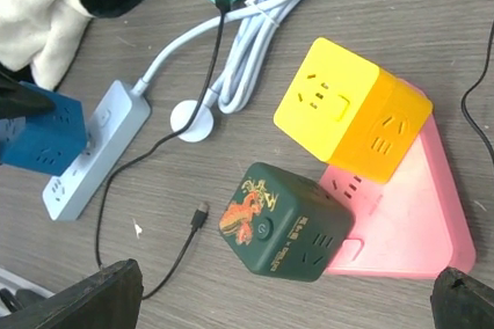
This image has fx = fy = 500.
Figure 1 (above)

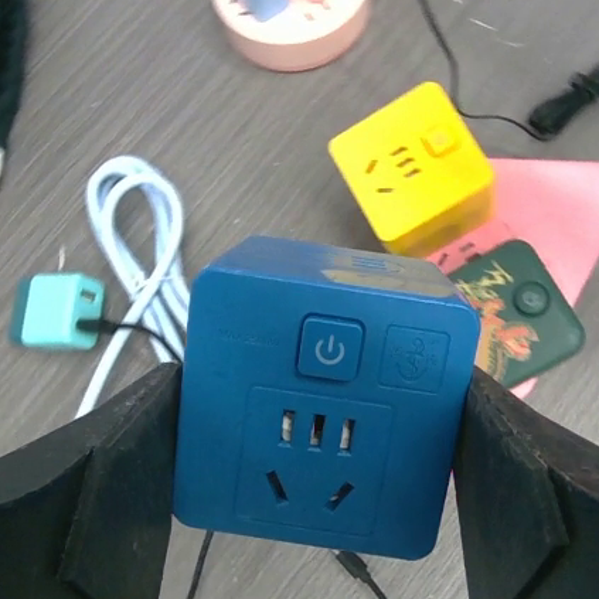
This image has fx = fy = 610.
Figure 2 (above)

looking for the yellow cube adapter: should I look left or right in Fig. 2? right
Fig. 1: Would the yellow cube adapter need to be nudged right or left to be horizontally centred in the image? left
